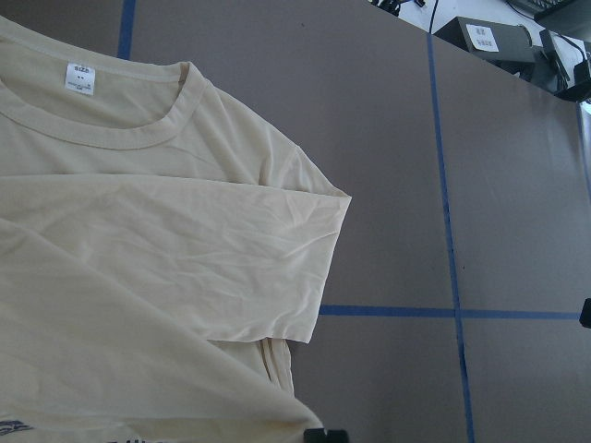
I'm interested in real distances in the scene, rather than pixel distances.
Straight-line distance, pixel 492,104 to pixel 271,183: 18 inches.
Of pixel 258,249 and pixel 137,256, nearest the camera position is pixel 137,256.
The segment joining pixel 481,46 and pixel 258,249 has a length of 25 inches.
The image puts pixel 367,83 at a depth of 21 inches.
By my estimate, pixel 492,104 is 26 inches from the camera.
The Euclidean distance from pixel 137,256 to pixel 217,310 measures 3 inches.
